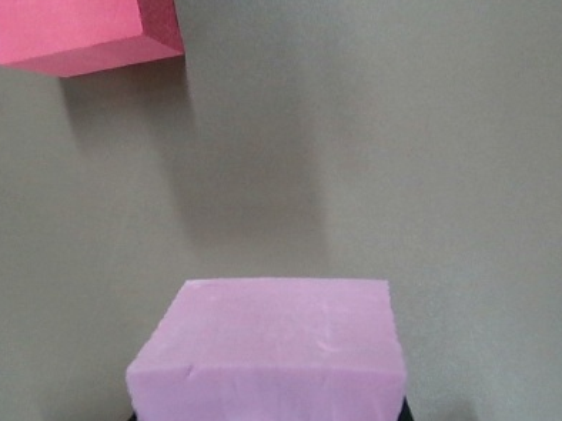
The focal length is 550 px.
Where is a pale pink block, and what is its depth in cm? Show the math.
Position in the image: (267, 383)
Edge pixels: (137, 413), (398, 413)
Size in the image = 398 - 137 = 261 px
Actual size ≈ 5.8 cm
Distance from the camera = focal length * actual size / size in the image = 550 * 5.8 / 261 = 12.2 cm
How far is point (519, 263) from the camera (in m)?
0.279
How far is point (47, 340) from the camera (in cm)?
29.6
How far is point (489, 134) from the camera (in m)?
0.269
